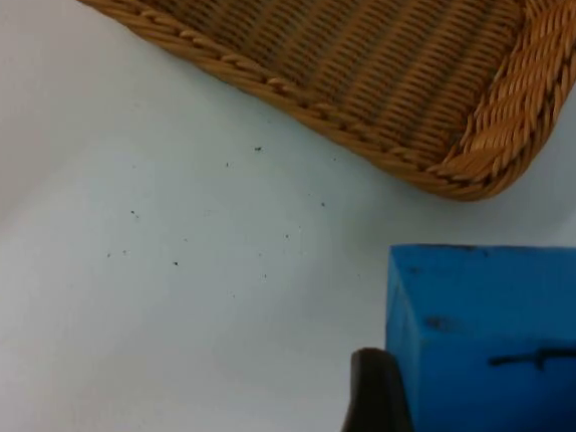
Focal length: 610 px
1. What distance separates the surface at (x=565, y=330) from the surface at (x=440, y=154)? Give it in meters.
0.277 meters.
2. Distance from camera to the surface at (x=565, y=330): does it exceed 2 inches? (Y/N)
Y.
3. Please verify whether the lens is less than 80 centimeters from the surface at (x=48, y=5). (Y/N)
Y.
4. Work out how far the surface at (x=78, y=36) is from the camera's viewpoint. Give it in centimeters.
39.1 centimeters.
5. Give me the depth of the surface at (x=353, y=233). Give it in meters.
0.353 meters.
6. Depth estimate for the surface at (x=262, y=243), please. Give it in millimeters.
351 millimeters.
